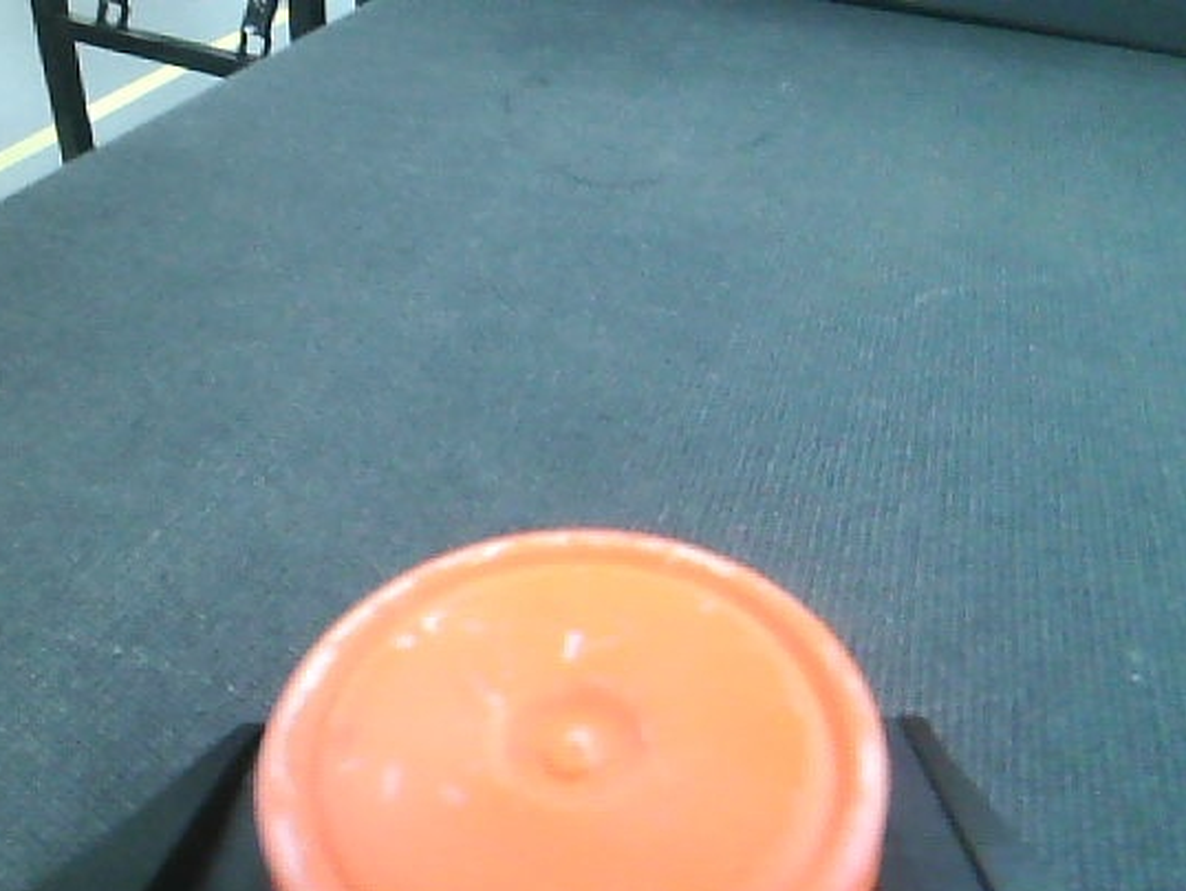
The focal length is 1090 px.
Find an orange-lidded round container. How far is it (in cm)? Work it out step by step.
Pixel: (572, 777)
Edge pixels: (256, 793), (885, 793)
Apparent size = 885 - 256 = 629 px
True size ≈ 4.4 cm
Depth = focal length · true size / apparent size = 1090 · 4.4 / 629 = 7.6 cm
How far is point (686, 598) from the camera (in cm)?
9.2
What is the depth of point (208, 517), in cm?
21.0
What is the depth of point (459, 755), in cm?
8.0
